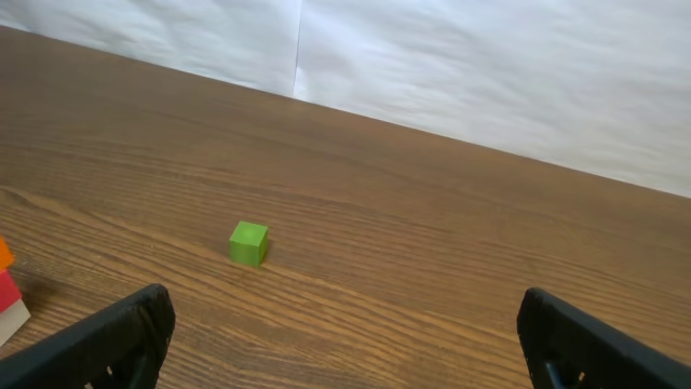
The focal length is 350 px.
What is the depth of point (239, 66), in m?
0.64
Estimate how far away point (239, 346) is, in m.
0.25
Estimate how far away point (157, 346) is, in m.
0.09
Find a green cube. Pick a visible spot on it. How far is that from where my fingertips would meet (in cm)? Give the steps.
Where the fingertips would meet: pixel (345, 306), depth ≈ 9.9 cm
Green cube: pixel (251, 236), depth ≈ 31.3 cm
Forward = object depth − fingertip depth = 31.3 − 9.9 = 21.4 cm
Right of the fingertips ≈ -8.2 cm
Down from the fingertips ≈ 0.3 cm
Total distance = √(forward² + right² + down²) = √(21.4² + (-8.2)² + 0.3²) = 22.9 cm
